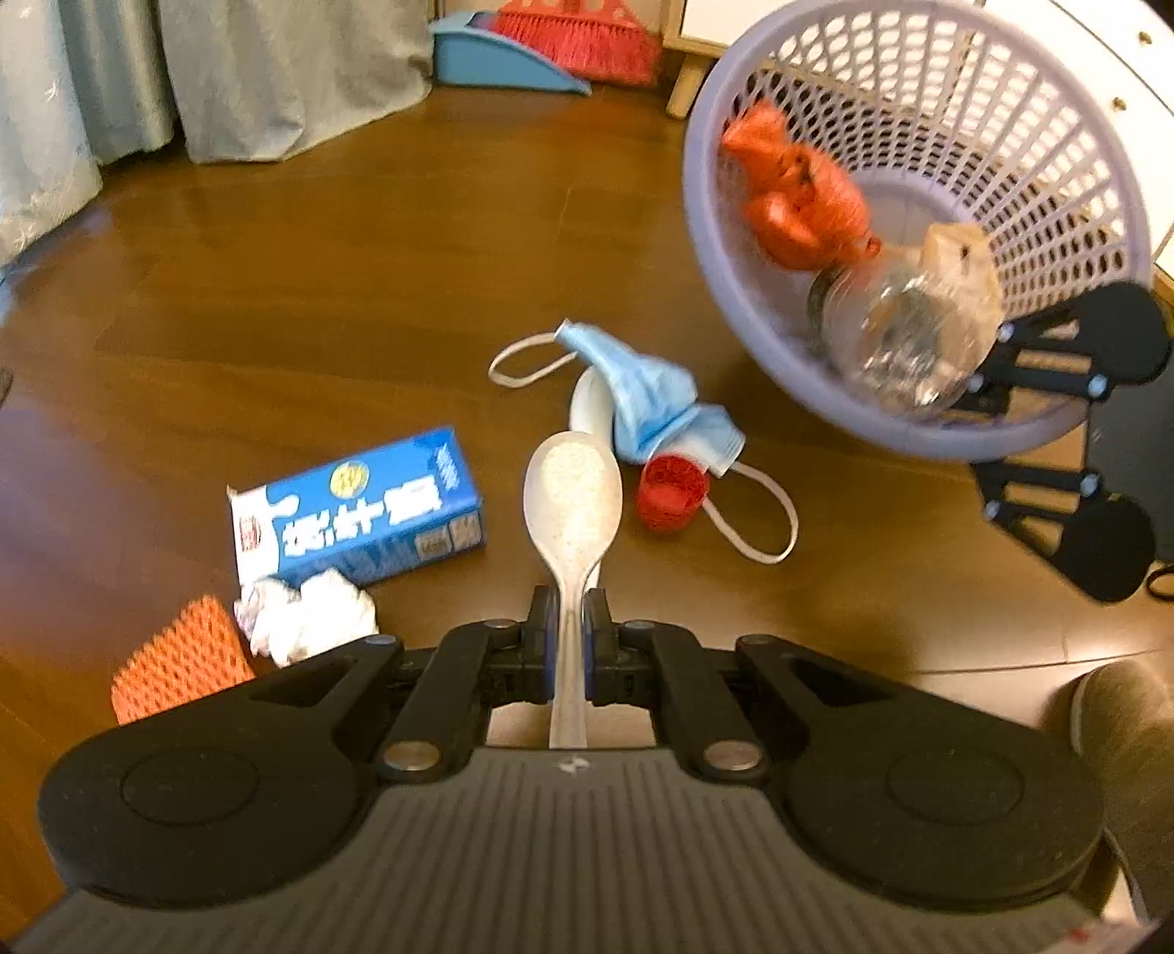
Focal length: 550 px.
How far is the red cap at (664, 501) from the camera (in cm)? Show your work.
True size ≈ 4.1 cm
Edge pixels: (651, 528), (686, 457)
Size in the image = sqrt((686 - 651)^2 + (528 - 457)^2) = 79 px
Distance from the camera = focal length * true size / size in the image = 550 * 4.1 / 79 = 28.5 cm
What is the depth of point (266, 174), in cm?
48.3
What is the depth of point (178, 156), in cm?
53.2
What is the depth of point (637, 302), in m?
0.384
